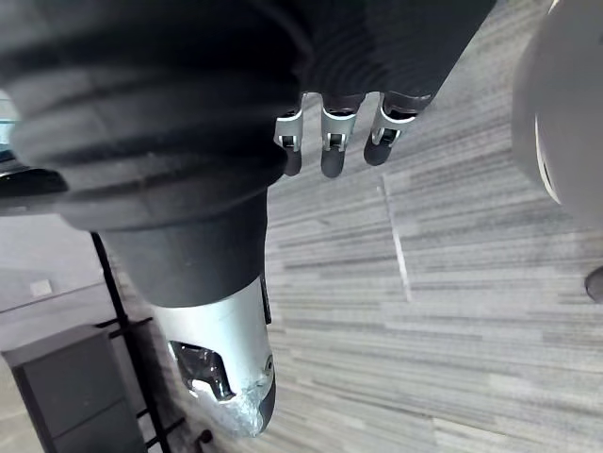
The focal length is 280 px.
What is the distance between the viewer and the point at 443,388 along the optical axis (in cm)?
61.6

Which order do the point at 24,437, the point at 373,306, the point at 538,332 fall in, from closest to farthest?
the point at 538,332 < the point at 373,306 < the point at 24,437

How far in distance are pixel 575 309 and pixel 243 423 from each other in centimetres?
59.5

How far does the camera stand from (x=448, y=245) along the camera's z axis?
21.35 inches

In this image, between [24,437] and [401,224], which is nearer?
[401,224]

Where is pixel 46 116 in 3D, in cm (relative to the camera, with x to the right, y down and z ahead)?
(-3.6, -1.8, 4.1)

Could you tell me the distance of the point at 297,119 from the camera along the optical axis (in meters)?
0.143

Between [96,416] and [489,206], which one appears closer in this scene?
[489,206]

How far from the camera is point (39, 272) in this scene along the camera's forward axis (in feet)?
5.078

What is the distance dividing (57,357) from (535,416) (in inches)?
65.17

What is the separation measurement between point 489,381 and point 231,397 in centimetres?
66.8

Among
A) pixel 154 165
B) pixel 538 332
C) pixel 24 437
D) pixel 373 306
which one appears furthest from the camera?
pixel 24 437

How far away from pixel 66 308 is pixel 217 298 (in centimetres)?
204.2

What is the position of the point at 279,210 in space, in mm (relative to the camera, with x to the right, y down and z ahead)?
(-40, -74, 797)

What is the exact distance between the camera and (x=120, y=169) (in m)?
0.045

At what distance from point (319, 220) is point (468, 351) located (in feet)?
1.374

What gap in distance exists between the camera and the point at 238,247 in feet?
0.197

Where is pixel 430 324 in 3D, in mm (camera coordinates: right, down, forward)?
(288, 184, 601)

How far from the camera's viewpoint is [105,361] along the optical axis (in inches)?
53.80

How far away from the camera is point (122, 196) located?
47mm

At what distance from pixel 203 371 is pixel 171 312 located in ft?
0.061

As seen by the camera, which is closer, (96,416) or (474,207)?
(474,207)

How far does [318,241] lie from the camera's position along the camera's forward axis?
735mm
